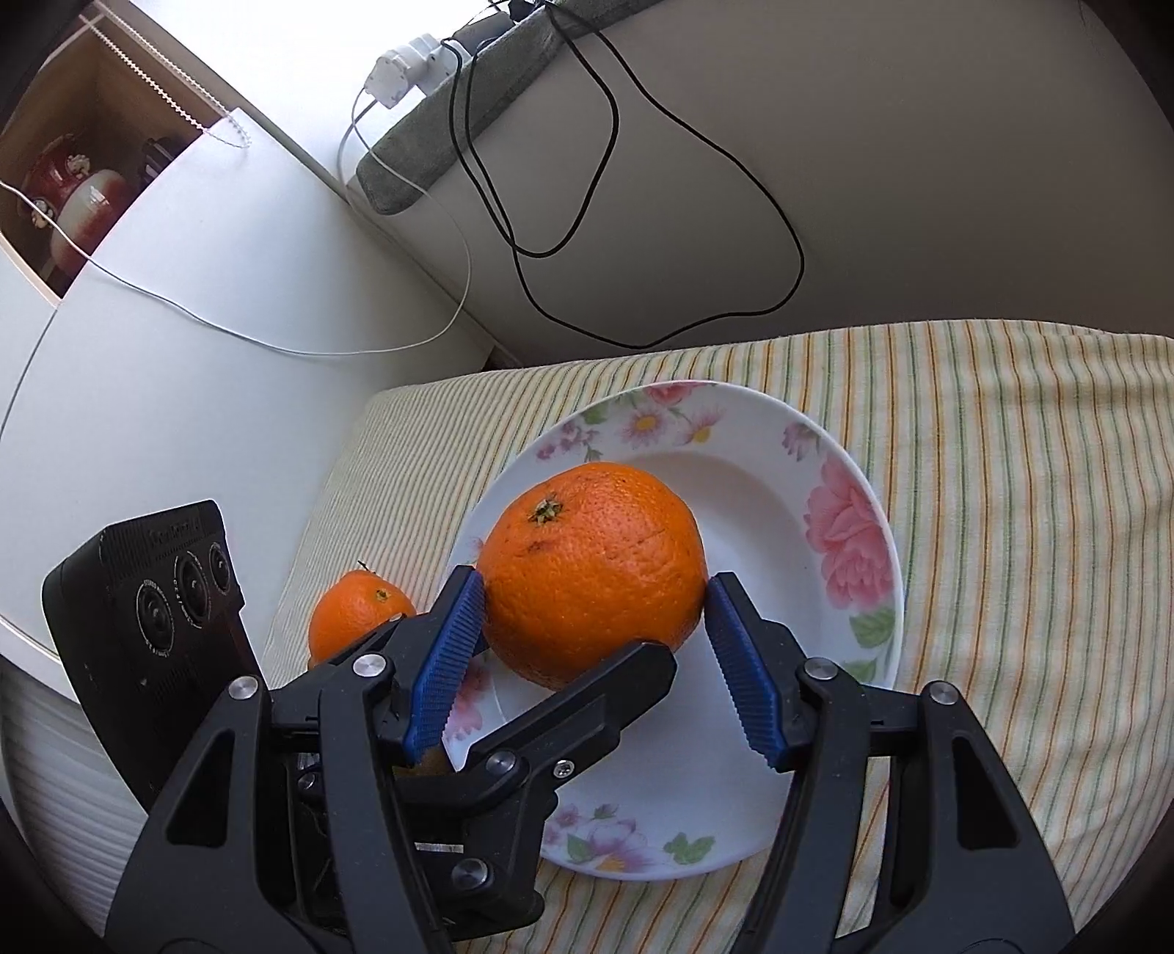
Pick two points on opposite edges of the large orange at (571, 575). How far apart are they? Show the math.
Actual span ~ 5.7 cm
Opposite edges: (486, 603), (698, 534)
Span in pixels = sqrt((698 - 486)**2 + (603 - 534)**2) = 223 px
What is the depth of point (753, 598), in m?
0.138
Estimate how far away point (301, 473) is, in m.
0.411
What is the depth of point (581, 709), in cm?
8.4
